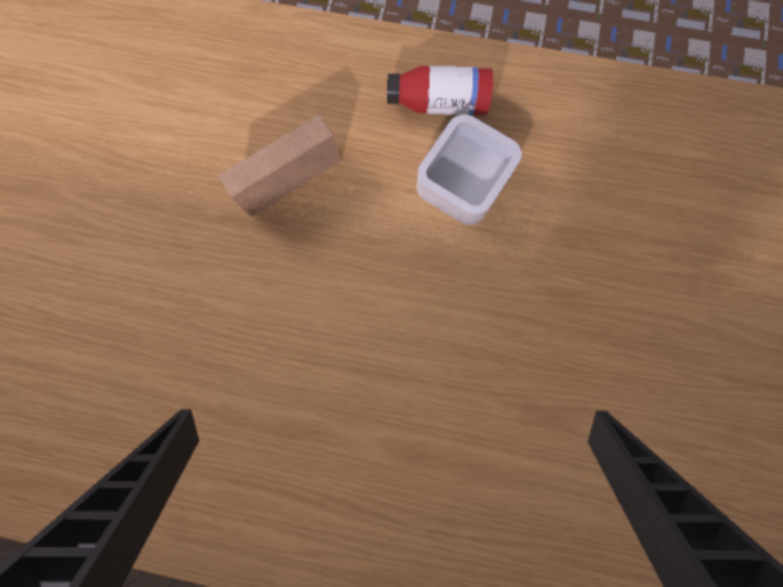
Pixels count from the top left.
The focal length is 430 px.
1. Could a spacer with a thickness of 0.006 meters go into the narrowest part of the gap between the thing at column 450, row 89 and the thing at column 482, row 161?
Yes.
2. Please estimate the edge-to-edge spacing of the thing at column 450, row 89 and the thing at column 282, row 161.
0.073 meters.
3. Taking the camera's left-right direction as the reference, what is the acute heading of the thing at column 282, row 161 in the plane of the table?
34 deg.
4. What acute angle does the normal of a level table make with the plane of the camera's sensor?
80 deg.
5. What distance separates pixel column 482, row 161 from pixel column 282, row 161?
0.208 meters.
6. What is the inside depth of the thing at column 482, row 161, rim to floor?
0.026 meters.
